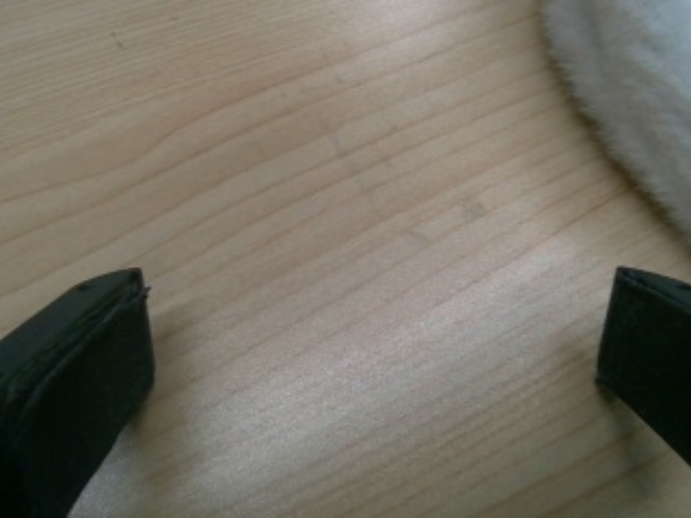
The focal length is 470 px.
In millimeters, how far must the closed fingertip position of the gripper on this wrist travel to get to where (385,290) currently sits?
10

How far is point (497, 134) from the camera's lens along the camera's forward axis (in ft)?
0.468

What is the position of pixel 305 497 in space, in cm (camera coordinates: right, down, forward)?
(-0.9, 5.2, 10.2)

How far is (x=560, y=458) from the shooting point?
10.7cm

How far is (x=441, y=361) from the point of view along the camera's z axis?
11.5 cm

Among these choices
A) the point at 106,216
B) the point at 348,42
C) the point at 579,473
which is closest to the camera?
the point at 579,473

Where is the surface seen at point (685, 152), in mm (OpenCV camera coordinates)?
(92, -29, 130)

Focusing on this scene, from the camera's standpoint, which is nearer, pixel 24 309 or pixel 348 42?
pixel 24 309

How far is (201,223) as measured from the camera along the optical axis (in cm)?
12.8

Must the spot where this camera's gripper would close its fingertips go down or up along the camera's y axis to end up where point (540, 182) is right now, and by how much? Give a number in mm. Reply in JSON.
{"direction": "up", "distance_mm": 30}

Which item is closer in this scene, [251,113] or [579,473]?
[579,473]

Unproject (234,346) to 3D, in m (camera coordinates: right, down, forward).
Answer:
(-0.028, 0.022, 0.115)

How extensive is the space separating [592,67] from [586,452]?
11.1 centimetres

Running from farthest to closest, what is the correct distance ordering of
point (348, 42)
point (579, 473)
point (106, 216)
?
1. point (348, 42)
2. point (106, 216)
3. point (579, 473)

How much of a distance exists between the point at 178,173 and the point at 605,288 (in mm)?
121

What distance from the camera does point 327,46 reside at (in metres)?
0.149

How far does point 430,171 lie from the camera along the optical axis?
0.137 metres

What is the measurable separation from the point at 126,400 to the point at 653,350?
9.2cm

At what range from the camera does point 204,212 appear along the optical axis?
12.9cm

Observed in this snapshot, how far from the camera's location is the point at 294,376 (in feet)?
0.368

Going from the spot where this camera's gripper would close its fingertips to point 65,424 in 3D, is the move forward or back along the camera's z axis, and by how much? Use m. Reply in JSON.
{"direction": "back", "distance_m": 0.049}

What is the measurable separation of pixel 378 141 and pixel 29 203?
102mm

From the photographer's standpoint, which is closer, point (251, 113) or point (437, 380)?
point (437, 380)

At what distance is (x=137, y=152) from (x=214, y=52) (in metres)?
0.040

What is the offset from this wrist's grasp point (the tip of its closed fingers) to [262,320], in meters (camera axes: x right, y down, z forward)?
(-0.026, 0.008, 0.004)

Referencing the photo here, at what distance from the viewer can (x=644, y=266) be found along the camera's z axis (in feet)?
0.419

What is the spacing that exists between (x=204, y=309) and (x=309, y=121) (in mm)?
64
